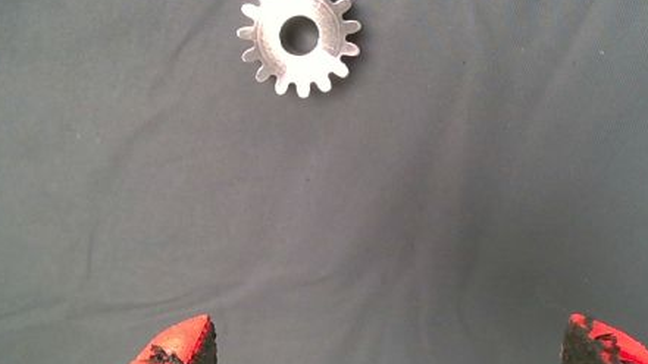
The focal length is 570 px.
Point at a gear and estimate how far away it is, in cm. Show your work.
Location: (293, 0)
Opposite edges: (255, 4), (345, 64)
Size in the image = sqrt((345 - 255)^2 + (64 - 4)^2) = 108 px
Physical size: about 4.6 cm
Distance from the camera = focal length * physical size / size in the image = 570 * 4.6 / 108 = 24.3 cm
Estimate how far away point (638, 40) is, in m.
0.248
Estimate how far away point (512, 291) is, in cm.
28.8
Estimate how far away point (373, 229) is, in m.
0.281
